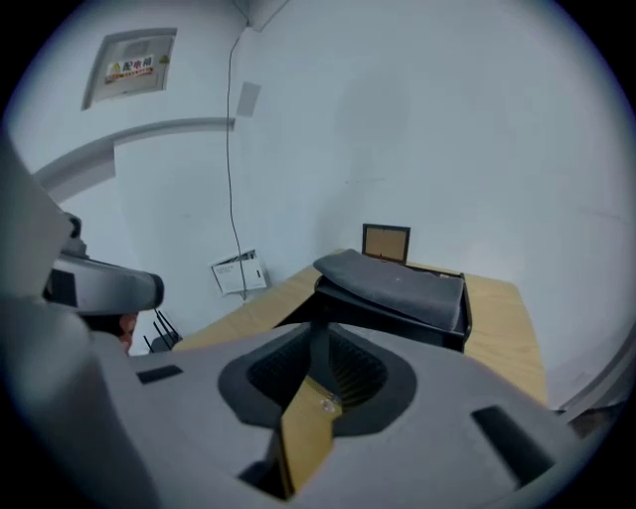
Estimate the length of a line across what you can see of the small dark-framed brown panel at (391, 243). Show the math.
Physical size ≈ 14.4 cm
Edge pixels: (362, 242), (408, 245)
Size in the image = √((408 - 362)² + (245 - 242)²) = 46 px
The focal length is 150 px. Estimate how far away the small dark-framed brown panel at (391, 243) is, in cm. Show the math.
Depth = focal length × physical size / size in the image = 150 × 14.4 / 46 = 47.0 cm
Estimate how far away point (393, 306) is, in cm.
18.7
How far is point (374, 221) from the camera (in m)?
0.45
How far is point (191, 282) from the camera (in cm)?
69.0
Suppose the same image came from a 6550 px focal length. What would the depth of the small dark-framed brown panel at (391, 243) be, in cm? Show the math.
Depth = focal length × physical size / size in the image = 6550 × 14.4 / 46 = 2050.4 cm
